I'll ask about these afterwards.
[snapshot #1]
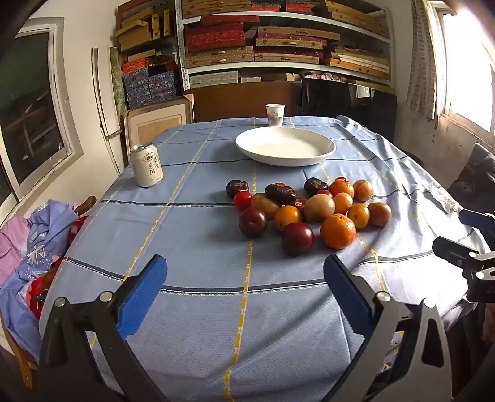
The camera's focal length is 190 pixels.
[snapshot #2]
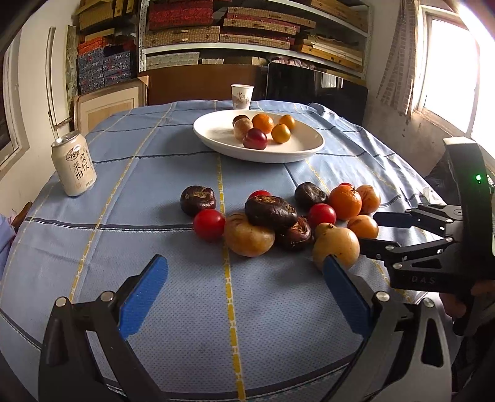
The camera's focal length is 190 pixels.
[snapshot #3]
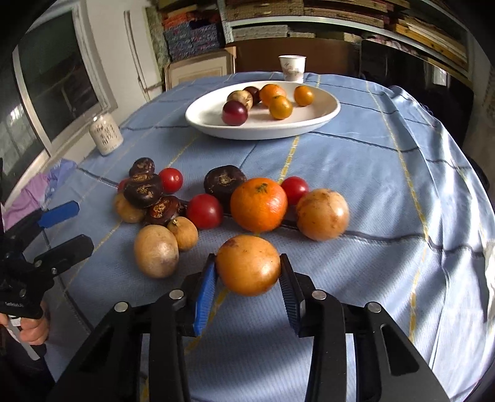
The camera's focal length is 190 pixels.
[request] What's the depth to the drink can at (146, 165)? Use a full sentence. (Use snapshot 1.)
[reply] Relative to the camera, the drink can at (146, 165) sits at a depth of 14.1 inches.
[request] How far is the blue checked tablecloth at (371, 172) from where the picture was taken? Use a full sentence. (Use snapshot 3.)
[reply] The distance from the camera to the blue checked tablecloth at (371, 172) is 7.5 inches.
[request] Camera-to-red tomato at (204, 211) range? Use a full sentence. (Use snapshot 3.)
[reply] The red tomato at (204, 211) sits 6.1 inches from the camera.
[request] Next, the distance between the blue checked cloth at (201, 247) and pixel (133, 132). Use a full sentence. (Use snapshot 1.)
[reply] The distance of the blue checked cloth at (201, 247) from pixel (133, 132) is about 62.5 inches.
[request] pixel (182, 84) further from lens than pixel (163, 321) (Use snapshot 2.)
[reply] Yep
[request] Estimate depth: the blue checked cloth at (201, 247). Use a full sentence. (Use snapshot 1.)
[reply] Relative to the camera, the blue checked cloth at (201, 247) sits at a depth of 9.8 inches.
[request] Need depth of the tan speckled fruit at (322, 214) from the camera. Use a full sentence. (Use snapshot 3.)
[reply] The distance between the camera and the tan speckled fruit at (322, 214) comes out to 5.1 inches.
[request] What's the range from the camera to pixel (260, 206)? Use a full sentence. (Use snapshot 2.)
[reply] The distance between the lens and pixel (260, 206) is 6.5 inches.
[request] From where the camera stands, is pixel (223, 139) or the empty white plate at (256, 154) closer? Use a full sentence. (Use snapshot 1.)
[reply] Out of pixel (223, 139) and the empty white plate at (256, 154), closest to the camera is the empty white plate at (256, 154).
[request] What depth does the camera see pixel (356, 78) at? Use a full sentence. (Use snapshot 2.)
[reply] Pixel (356, 78) lies at roughly 49.0 inches from the camera.
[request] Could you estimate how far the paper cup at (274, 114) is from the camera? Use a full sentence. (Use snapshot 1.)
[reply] The paper cup at (274, 114) appears at a camera distance of 25.6 inches.
